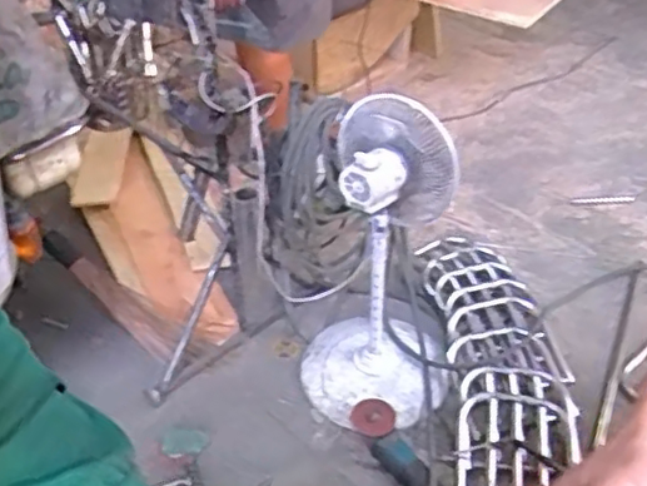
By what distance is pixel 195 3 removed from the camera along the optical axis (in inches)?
52.41

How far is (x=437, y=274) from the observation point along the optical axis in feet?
6.607

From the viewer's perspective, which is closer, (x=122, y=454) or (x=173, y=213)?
(x=122, y=454)

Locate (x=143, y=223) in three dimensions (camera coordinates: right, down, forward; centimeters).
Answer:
(-52.6, -5.7, 223.1)

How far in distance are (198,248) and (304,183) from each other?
527 mm

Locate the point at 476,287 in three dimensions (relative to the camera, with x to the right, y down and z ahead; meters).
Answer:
(0.380, 0.111, 1.936)

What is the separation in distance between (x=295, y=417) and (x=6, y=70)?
0.961 meters

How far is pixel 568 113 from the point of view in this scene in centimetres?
274.3

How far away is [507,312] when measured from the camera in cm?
187.2

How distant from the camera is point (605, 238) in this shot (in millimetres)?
2196

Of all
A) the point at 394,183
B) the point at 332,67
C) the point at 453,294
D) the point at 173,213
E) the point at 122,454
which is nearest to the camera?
the point at 122,454

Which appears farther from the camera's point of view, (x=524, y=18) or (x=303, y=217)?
(x=524, y=18)

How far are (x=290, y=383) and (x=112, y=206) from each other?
85.3cm

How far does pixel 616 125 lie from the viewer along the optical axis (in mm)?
2657

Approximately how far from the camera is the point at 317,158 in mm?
1688

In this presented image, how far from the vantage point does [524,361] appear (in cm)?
177.4

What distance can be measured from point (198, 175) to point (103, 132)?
66.0cm

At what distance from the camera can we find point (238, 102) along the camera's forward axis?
1459 millimetres

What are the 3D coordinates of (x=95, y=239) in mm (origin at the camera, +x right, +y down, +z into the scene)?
(-658, -9, 2201)

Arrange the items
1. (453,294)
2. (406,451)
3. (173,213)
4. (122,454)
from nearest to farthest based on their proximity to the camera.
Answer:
1. (122,454)
2. (406,451)
3. (453,294)
4. (173,213)

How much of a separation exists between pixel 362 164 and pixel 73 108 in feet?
1.724

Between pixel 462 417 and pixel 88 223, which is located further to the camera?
pixel 88 223

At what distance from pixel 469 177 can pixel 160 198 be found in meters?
0.923
